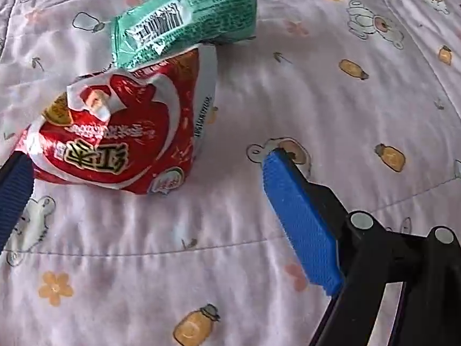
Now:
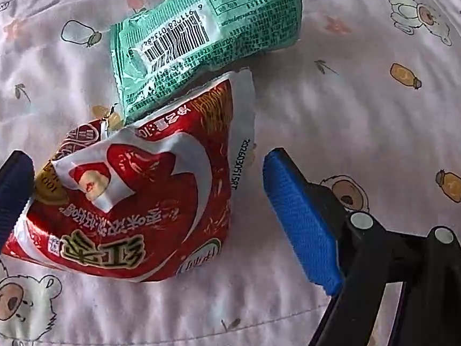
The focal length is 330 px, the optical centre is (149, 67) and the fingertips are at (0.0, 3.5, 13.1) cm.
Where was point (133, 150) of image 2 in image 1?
[128, 80]
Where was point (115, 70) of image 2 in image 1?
[113, 49]
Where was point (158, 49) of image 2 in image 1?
[146, 30]
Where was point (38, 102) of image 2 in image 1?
[50, 71]
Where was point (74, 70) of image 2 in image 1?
[81, 49]
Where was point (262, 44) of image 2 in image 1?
[223, 29]
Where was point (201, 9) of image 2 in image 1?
[179, 2]
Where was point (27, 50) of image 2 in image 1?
[44, 33]
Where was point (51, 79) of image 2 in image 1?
[61, 54]
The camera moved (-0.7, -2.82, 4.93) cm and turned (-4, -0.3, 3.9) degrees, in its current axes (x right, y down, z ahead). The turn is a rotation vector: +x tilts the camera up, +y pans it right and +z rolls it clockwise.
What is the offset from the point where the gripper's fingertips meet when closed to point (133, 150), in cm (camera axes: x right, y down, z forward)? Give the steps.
Same point in image 1: (128, 80)
Lens distortion: small
Without the rotation = (128, 80) rotated by (4, 0.3, -3.9) degrees = (130, 58)
Shift in y = 58 − 150 = -92 px
Pixels from centre = 58 − 67 = -9 px
Depth = (focal length × move down − pixels from centre × move ahead) / shift = (330 × (-2.82) − (-9) × 4.93) / (-92) = (-930.6 − (-44.37)) / (-92) = -886.23 / (-92) = 9.6 cm
Right of the camera = (x − centre x) × depth / focal length = (133 − 149) × 9.6 / 330 = -0.5 cm
Down from the camera = (y − centre y) × depth / focal length = (150 − 67) × 9.6 / 330 = 2.4 cm
From the fingertips = (right, down, depth) − fingertips = (-0.5, 2.4, 9.6) − (0.0, 3.5, 13.1) = (-0.5, -1.1, -3.5) cm
Between the fingers? no
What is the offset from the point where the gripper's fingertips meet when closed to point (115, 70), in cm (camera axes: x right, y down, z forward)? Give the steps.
Same point in image 1: (113, 49)
Lens distortion: small
Without the rotation = (113, 49) rotated by (4, 0.3, -3.9) degrees = (113, 28)
Shift in y = 28 − 70 = -42 px
Pixels from centre = 28 − 67 = -39 px
Depth = (focal length × move down − pixels from centre × move ahead) / shift = (330 × (-2.82) − (-39) × 4.93) / (-42) = (-930.6 − (-192.27)) / (-42) = -738.33 / (-42) = 17.6 cm
Right of the camera = (x − centre x) × depth / focal length = (115 − 149) × 17.6 / 330 = -1.8 cm
Down from the camera = (y − centre y) × depth / focal length = (70 − 67) × 17.6 / 330 = 0.2 cm
From the fingertips = (right, down, depth) − fingertips = (-1.8, 0.2, 17.6) − (0.0, 3.5, 13.1) = (-1.8, -3.3, 4.5) cm
Between the fingers? no
